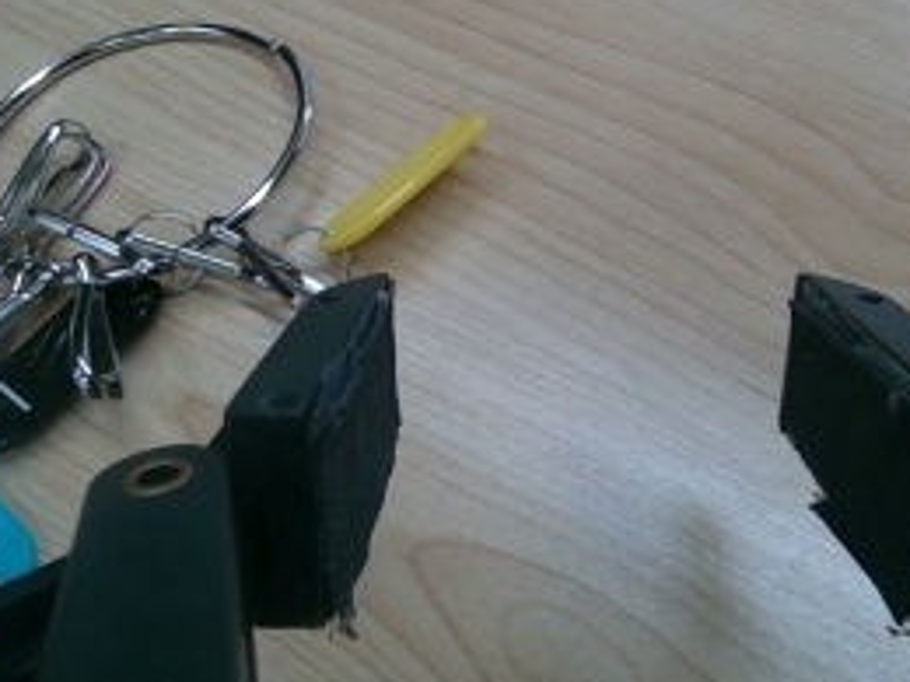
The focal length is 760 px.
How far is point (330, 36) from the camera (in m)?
0.207
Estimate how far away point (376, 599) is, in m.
0.130
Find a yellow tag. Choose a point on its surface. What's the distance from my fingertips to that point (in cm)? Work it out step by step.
Where the fingertips would meet: pixel (586, 344), depth: about 11.2 cm
Yellow tag: pixel (432, 155), depth: about 16.5 cm
Ahead = object depth - fingertip depth = 16.5 - 11.2 = 5.3 cm
Right of the fingertips: about -2.9 cm
Down from the fingertips: about -3.7 cm
Straight-line distance = sqrt(ahead^2 + right^2 + down^2) = sqrt(5.3^2 + (-2.9)^2 + (-3.7)^2) = 7.1 cm
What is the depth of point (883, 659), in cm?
12.2
